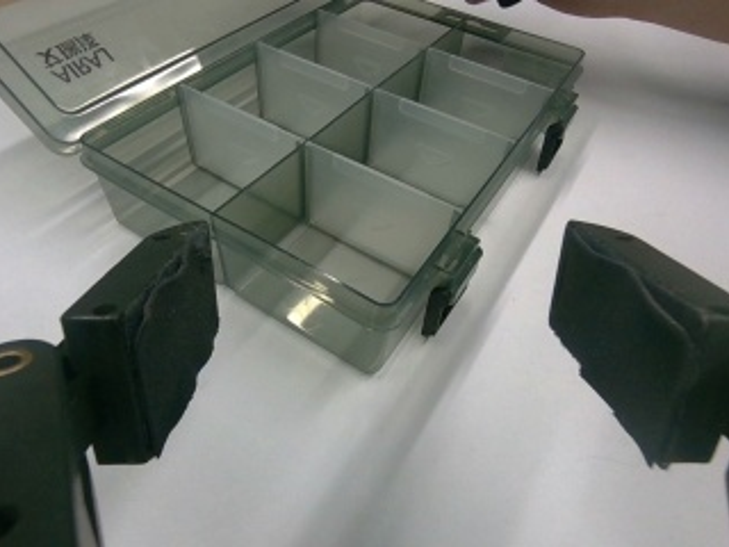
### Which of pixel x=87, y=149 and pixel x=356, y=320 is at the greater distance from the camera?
pixel x=87, y=149

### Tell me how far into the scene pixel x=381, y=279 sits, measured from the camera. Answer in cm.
19.6

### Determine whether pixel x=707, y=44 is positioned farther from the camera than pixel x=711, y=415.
yes

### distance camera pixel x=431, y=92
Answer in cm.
25.0

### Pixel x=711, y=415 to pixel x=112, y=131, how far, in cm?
19.0

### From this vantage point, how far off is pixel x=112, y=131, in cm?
17.6

